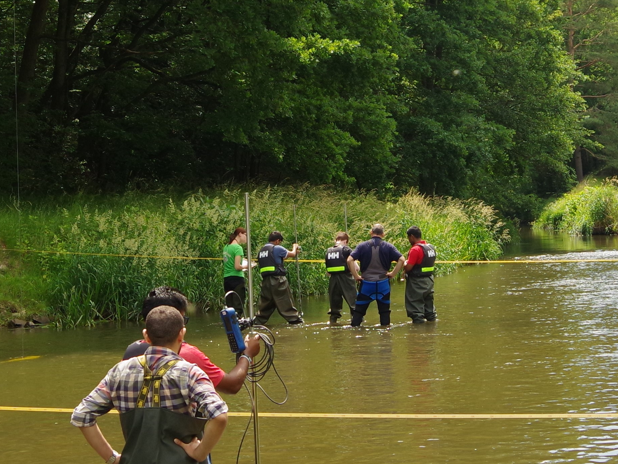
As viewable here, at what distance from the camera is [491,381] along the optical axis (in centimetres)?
1236

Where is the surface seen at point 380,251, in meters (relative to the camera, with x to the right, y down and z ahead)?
(1.18, 0.32, 18.18)

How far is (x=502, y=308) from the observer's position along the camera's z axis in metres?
20.9

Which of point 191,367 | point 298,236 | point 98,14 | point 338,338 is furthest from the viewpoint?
point 98,14

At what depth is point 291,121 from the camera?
34.3m

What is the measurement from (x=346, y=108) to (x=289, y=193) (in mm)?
5072

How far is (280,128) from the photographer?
34695 mm

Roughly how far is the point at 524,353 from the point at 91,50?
23.0 meters

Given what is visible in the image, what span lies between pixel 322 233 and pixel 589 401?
15600 mm

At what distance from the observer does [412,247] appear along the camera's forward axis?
61.2ft

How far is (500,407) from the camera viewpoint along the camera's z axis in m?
10.8

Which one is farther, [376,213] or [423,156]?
[423,156]

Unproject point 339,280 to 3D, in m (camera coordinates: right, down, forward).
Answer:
(0.54, 0.86, 19.34)

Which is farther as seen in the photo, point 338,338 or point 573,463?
point 338,338

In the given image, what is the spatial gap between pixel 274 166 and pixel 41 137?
10079 mm

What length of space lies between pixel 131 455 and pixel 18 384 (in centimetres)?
779

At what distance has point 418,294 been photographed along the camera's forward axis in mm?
18828

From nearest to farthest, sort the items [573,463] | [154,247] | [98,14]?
[573,463] → [154,247] → [98,14]

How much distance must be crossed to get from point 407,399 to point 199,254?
11573 millimetres

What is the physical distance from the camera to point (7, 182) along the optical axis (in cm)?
2791

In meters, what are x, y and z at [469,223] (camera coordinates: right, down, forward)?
(5.52, -0.28, 38.07)

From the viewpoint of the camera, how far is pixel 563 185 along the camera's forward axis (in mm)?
76394

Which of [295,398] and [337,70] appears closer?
[295,398]
